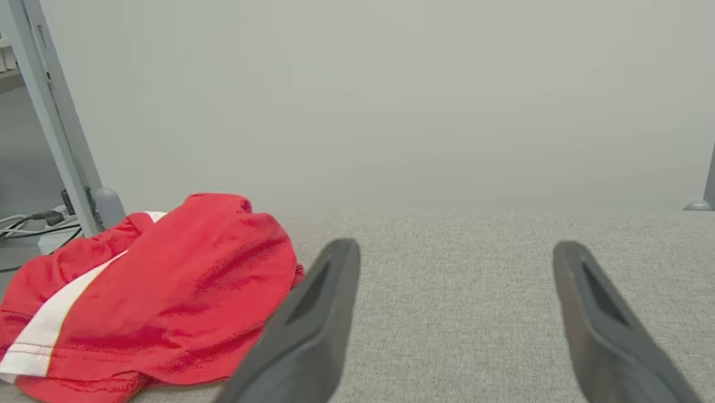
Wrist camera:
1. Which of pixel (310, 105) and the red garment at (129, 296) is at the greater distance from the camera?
pixel (310, 105)
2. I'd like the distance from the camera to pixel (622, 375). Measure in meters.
0.067 m
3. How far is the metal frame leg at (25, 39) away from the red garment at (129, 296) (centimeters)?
78.1 cm
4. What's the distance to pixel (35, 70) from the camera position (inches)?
38.8 in
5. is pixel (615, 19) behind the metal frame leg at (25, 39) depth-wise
no
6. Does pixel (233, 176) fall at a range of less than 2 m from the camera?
yes
